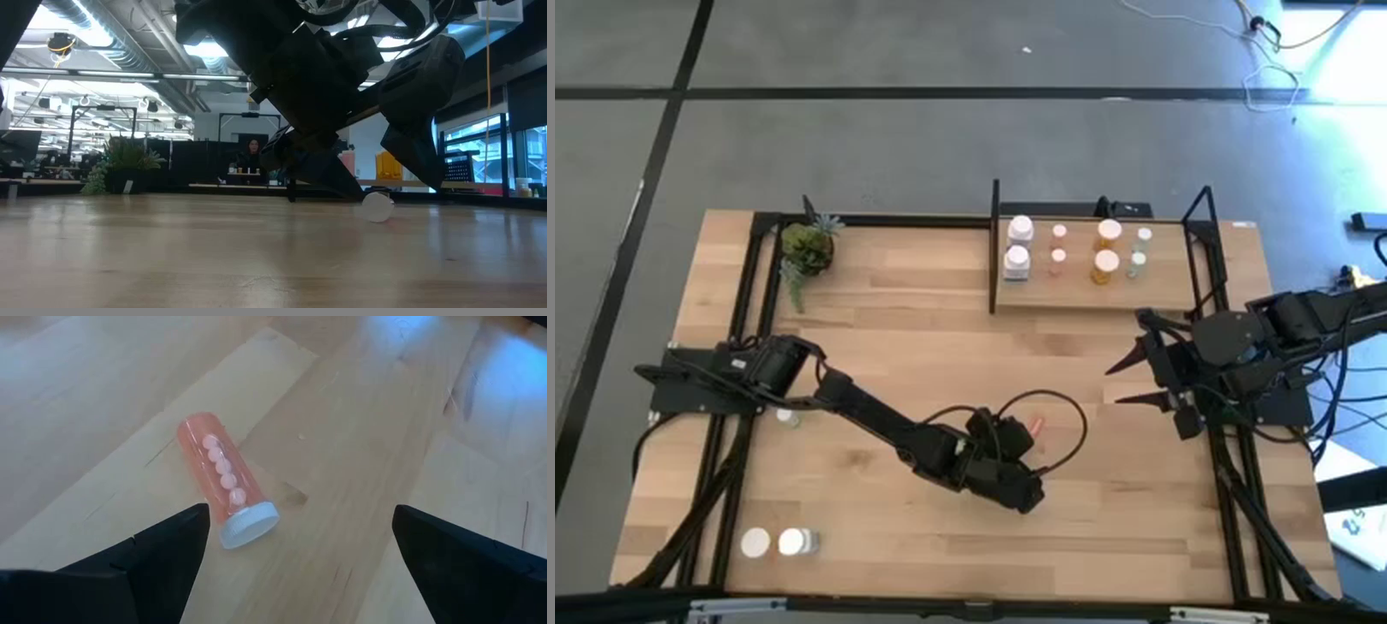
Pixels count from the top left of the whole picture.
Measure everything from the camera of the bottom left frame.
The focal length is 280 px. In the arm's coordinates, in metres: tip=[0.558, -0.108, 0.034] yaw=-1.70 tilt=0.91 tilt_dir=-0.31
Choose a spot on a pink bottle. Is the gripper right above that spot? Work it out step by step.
Pink bottle: pixel (224, 478)
Spot straight below the gripper: (284, 541)
Error right in the image ≈ -0.031 m
Error up in the image ≈ 0.026 m
Image right, in the arm's axes = (cos(yaw), sin(yaw)) = (cos(-1.70), sin(-1.70)) = (-0.129, -0.992)
Image up, in the arm's axes = (-sin(yaw), cos(yaw)) = (0.992, -0.129)
Move = error right × image right + error up × image up = -0.031 × (-0.129, -0.992) + 0.026 × (0.992, -0.129) = (0.030, 0.027) m
New position = tip + move = (0.558, -0.108) + (0.030, 0.027) = (0.588, -0.081) m
Length of the move = √(0.030² + 0.027²) = 0.040 m
Lined up (within 0.02 m)? 0.040 ≥ 0.02, so no
